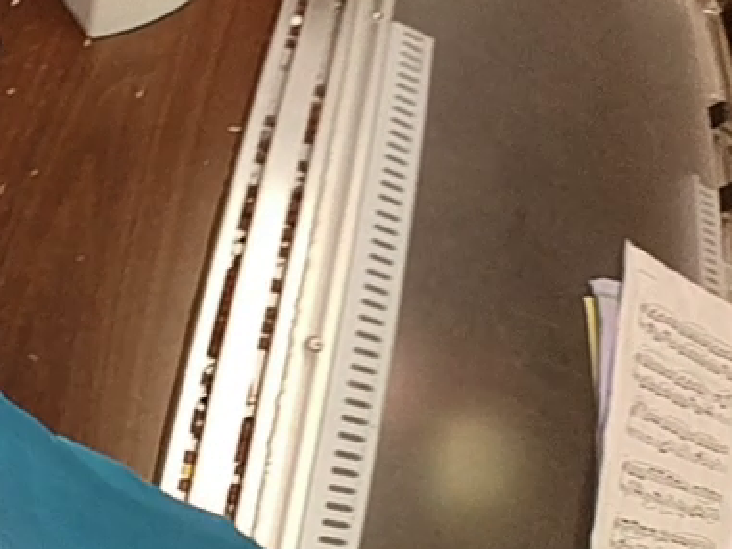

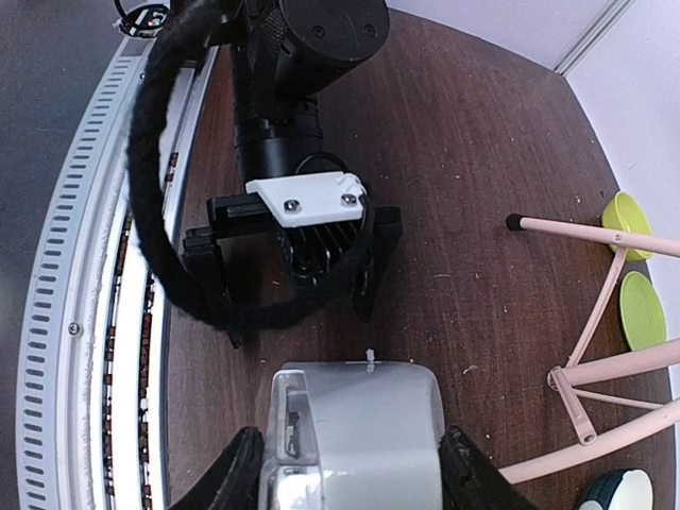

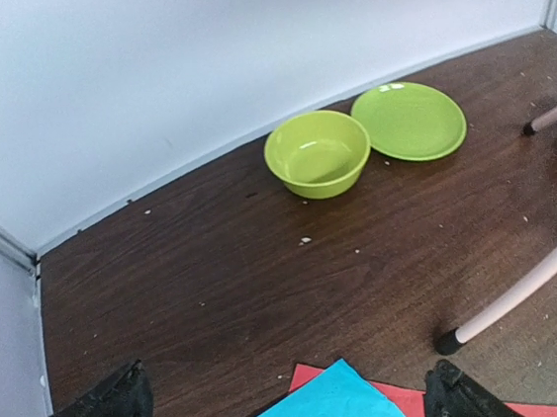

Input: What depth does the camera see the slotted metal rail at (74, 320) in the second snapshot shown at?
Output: 225 mm.
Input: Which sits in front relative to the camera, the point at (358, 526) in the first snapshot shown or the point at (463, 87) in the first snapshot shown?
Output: The point at (358, 526) in the first snapshot shown.
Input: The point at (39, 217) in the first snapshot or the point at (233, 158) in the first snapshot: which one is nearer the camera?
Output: The point at (39, 217) in the first snapshot.
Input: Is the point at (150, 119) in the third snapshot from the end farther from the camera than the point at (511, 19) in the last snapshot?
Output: No.
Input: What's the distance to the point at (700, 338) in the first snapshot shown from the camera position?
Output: 556 mm.
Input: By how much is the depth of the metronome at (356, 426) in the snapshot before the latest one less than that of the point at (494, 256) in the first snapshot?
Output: 402 mm.
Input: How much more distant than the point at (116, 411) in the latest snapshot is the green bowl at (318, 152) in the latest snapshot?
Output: 320 mm.
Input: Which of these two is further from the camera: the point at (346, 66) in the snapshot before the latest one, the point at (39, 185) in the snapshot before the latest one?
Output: The point at (39, 185) in the snapshot before the latest one.
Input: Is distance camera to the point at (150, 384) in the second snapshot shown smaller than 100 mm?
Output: No.
